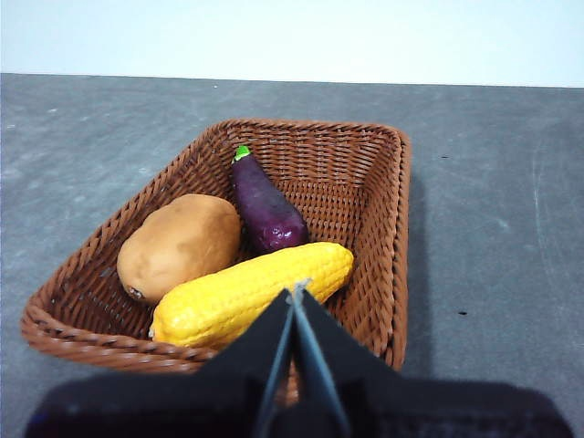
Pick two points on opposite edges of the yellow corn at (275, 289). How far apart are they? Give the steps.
Actual span ≈ 13.1 cm
Edges: (150, 335), (353, 261)
Span in the image = √((353 − 150)² + (335 − 261)²) = 216 px
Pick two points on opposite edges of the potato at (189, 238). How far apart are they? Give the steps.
Actual span ≈ 8.4 cm
Edges: (119, 275), (237, 214)
Span in the image = √((237 − 119)² + (275 − 214)²) = 133 px
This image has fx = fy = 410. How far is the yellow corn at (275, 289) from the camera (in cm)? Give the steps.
Depth = focal length × actual span ÷ span in the image = 410 × 13.1 ÷ 216 = 24.9 cm
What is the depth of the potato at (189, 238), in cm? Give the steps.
Depth = focal length × actual span ÷ span in the image = 410 × 8.4 ÷ 133 = 25.9 cm
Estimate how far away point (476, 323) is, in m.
0.274
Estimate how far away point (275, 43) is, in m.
0.696
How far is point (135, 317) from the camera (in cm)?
26.5
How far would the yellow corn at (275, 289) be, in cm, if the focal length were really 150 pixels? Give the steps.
Depth = focal length × actual span ÷ span in the image = 150 × 13.1 ÷ 216 = 9.1 cm
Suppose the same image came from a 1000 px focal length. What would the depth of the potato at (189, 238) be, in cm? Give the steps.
Depth = focal length × actual span ÷ span in the image = 1000 × 8.4 ÷ 133 = 63.2 cm
